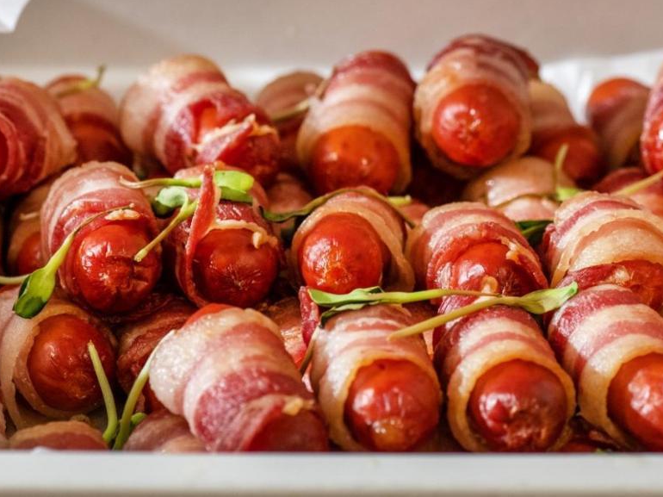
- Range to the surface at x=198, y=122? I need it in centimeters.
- 55.7 centimetres
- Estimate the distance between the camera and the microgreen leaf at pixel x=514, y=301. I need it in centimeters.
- 47.4 centimetres
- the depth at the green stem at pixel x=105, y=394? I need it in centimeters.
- 48.0 centimetres
